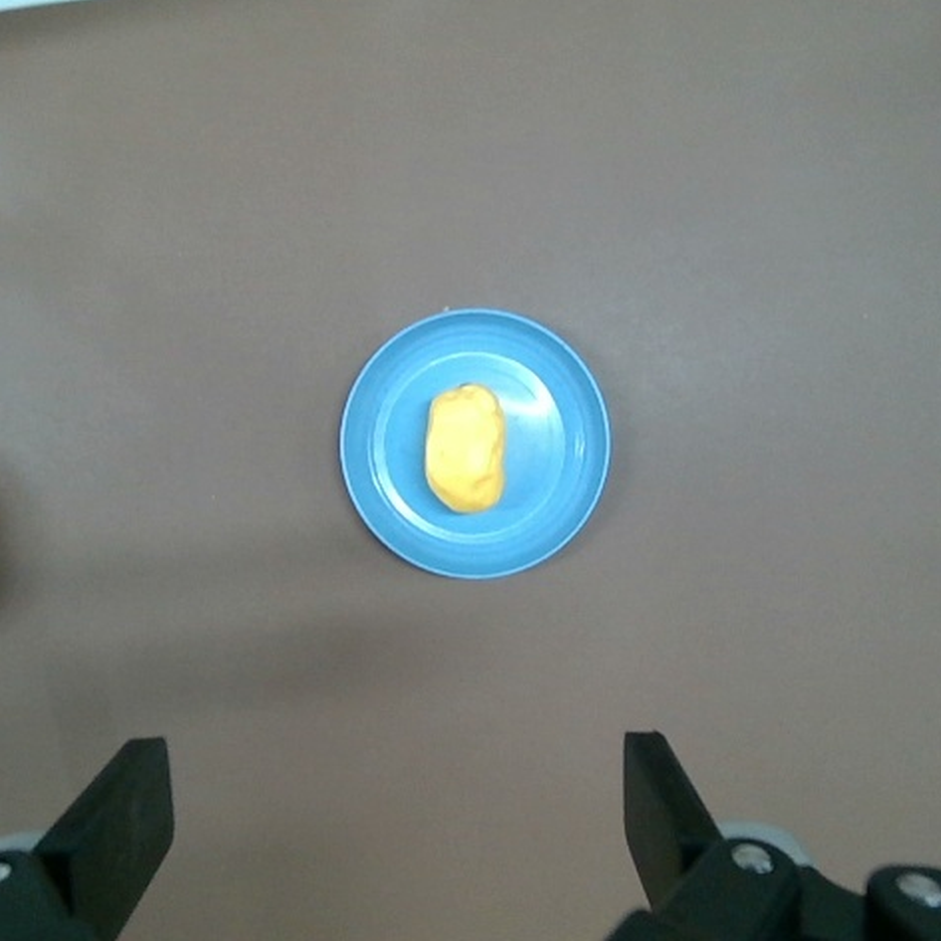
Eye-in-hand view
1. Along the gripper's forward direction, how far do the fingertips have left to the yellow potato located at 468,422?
That'd be 38 centimetres.
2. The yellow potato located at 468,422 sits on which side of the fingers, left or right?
Going by the photo, right.
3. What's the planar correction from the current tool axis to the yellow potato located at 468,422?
It's 3 centimetres to the right and 5 centimetres up.
